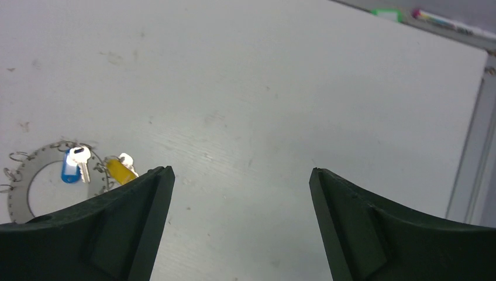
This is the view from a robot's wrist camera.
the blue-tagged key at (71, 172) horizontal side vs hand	Left.
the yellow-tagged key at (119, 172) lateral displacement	Left: 0.170 m.
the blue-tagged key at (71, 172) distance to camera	0.347 m.
